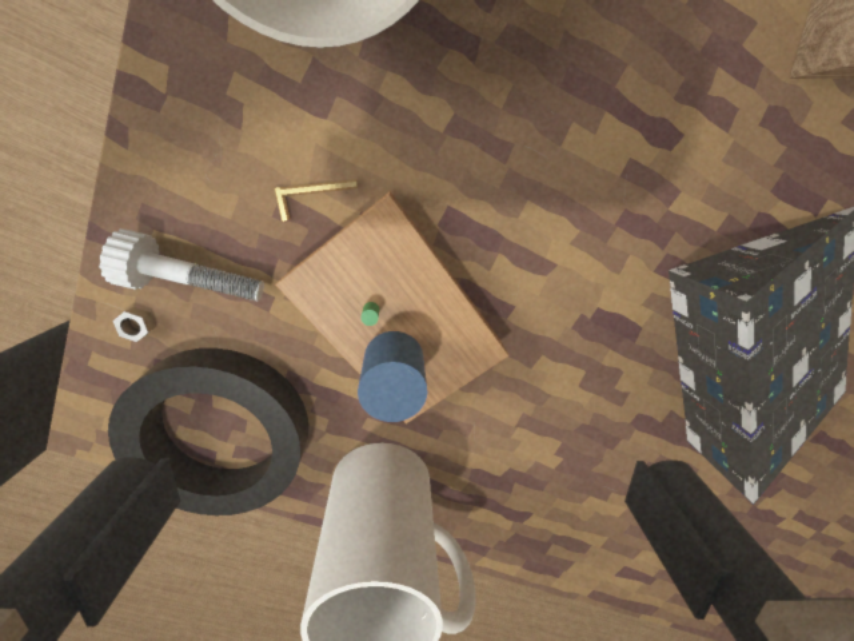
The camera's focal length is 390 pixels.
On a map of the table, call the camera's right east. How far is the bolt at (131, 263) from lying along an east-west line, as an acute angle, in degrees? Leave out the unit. 16
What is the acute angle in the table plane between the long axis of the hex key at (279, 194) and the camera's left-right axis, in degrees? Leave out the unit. 6
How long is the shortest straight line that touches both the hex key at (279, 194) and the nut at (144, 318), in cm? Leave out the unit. 10
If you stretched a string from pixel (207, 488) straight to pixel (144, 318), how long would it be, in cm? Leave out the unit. 12
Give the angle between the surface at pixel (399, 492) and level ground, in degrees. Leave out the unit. 90
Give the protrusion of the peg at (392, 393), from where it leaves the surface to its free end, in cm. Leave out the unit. 4
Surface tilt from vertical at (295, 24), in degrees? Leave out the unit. 31
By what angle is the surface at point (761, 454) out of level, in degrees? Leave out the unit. 27
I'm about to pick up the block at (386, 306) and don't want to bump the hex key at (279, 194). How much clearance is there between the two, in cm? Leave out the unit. 1
